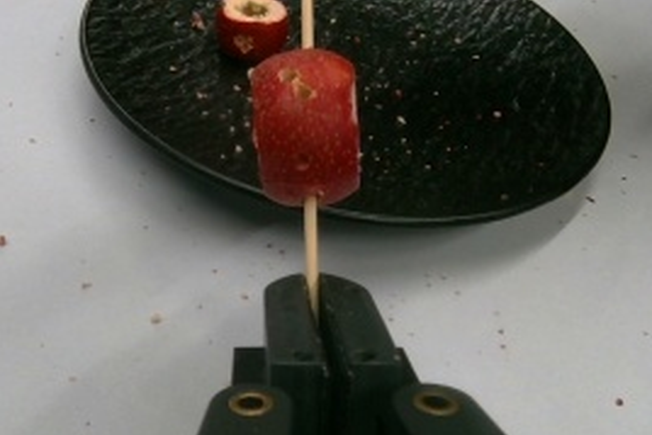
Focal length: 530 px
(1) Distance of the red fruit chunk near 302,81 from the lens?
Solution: Roughly 83 millimetres
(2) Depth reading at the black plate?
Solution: Roughly 214 millimetres
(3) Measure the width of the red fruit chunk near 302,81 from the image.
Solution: Roughly 17 millimetres
